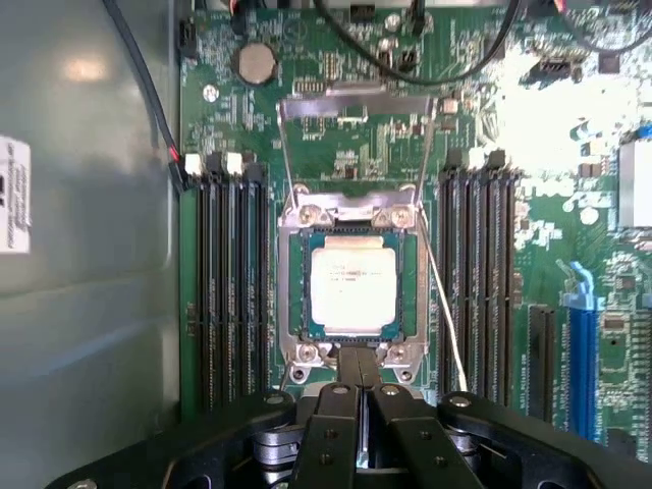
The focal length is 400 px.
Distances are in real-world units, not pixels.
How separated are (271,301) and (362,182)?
0.255ft

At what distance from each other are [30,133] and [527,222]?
21.0 cm

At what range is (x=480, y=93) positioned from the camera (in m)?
0.205

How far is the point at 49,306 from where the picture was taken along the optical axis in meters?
0.121

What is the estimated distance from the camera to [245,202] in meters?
0.207

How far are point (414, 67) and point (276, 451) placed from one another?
0.187m

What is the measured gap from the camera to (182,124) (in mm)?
211

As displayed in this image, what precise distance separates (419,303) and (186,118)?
0.509 ft

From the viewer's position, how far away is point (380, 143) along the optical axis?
0.680ft

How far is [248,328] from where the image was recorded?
0.689 feet

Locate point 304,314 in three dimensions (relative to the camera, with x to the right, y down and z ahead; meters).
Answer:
(-0.011, 0.034, 0.207)

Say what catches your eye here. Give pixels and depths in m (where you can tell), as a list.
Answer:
- socket (291,295): 0.207 m
- hold-down plate (356,103)
- cpu (351,284): 0.201 m
- coin battery (256,63): 0.204 m

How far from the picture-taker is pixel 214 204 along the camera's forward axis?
208 millimetres

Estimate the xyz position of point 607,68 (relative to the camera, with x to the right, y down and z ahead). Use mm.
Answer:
(144, -92, 203)

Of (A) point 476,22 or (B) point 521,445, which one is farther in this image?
(A) point 476,22

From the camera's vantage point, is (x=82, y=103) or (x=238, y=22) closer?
(x=82, y=103)

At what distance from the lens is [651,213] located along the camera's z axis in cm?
19.4

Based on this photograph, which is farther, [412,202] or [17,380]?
[412,202]
